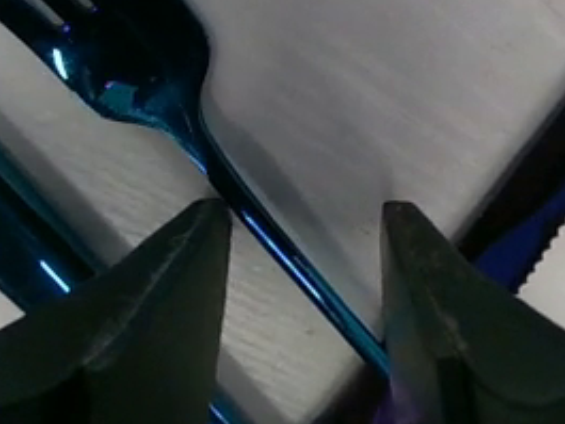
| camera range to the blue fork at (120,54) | 13 cm. |
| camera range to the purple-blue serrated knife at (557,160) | 15 cm. |
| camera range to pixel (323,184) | 15 cm. |
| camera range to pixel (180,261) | 11 cm. |
